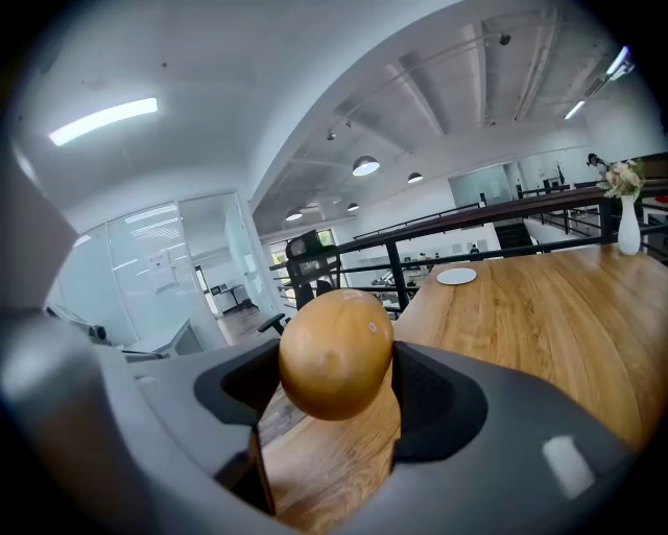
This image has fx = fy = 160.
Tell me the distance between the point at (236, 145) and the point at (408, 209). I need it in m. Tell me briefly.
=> About 5.77m, straight-line.
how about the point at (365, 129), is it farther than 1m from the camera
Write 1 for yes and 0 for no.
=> 1
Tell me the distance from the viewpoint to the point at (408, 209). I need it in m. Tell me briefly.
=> Roughly 5.61m from the viewpoint.
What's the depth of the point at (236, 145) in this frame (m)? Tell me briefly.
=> Approximately 2.06m.
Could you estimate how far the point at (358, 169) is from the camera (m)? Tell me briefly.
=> Its depth is about 2.52m.
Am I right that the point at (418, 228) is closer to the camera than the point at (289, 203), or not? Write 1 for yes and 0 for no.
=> 1
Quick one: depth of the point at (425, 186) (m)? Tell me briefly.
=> Close to 4.90m.
